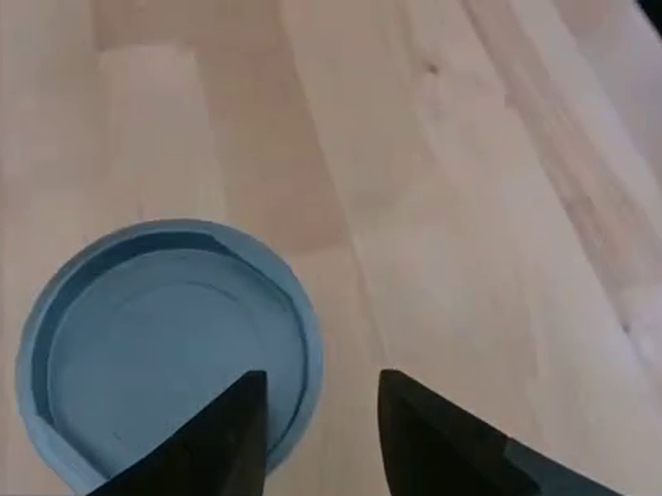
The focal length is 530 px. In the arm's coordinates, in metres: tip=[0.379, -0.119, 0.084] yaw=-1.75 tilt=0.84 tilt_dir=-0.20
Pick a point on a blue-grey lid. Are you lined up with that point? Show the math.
Blue-grey lid: at (174, 309)
Where the gripper would land, going straight down: (297, 465)
Error right in the image ≈ -0.032 m
Error up in the image ≈ 0.020 m
Image right, in the arm's axes = (cos(yaw), sin(yaw)) = (cos(-1.75), sin(-1.75)) = (-0.178, -0.984)
Image up, in the arm's axes = (-sin(yaw), cos(yaw)) = (0.984, -0.178)
Move = error right · image right + error up · image up = -0.032 · (-0.178, -0.984) + 0.020 · (0.984, -0.178) = (0.025, 0.028) m
Target = tip + move = (0.379, -0.119) + (0.025, 0.028) = (0.404, -0.091) m
Length of the move = √(0.025² + 0.028²) = 0.038 m
Lined up (within 0.02 m)? 0.038 ≥ 0.02, so no
